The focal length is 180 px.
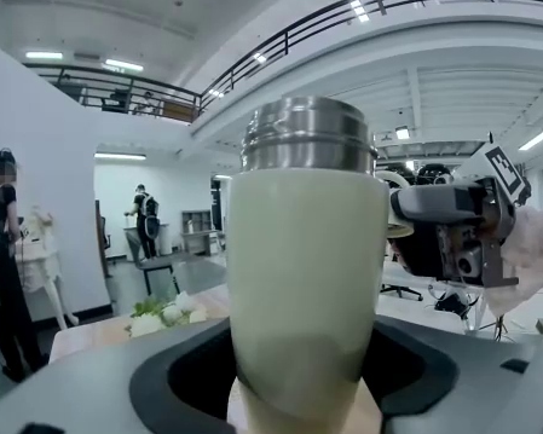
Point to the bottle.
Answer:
[305, 281]

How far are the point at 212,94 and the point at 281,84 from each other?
2552 mm

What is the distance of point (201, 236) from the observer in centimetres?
490.9

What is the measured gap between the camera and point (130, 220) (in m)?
3.524

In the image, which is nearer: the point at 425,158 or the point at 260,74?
the point at 425,158

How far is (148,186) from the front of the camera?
13.107 feet

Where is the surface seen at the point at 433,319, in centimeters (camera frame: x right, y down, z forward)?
(36.5, 23.6, 28.2)

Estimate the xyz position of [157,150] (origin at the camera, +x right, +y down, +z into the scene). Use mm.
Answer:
(-2815, -1639, 4111)

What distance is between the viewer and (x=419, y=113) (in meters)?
1.904

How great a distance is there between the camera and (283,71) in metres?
1.903

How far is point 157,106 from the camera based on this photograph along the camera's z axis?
3.296 metres

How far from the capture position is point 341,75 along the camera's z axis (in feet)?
5.107

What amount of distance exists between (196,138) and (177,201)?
1.794m

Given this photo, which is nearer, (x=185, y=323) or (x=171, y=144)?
(x=185, y=323)

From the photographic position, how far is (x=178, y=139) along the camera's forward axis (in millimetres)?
3621

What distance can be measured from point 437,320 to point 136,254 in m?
2.366

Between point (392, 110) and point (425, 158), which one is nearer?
point (425, 158)

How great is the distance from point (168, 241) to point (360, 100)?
469.8cm
